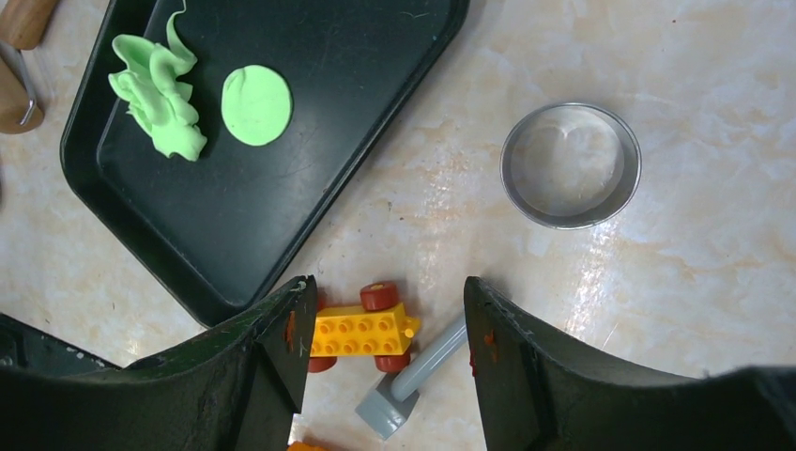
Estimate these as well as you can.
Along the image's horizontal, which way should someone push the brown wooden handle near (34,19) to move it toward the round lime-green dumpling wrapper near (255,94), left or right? Right
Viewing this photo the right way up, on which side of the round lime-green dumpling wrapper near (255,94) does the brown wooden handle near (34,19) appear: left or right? Left
